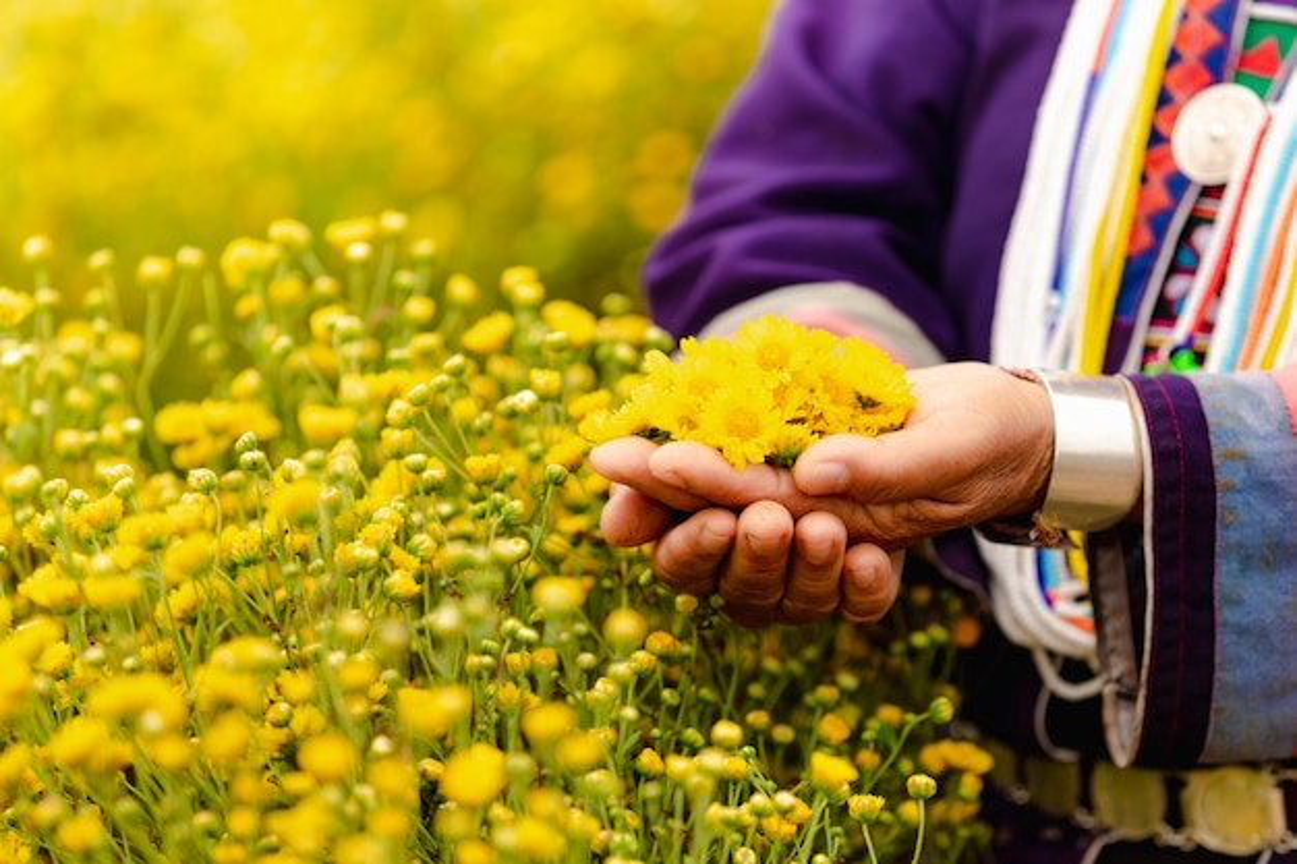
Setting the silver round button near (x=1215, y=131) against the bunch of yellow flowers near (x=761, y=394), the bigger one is the bunch of yellow flowers.
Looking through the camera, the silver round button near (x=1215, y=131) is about 98.4 centimetres away.
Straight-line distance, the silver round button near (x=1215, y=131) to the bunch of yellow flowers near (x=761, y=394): 25.3 centimetres.
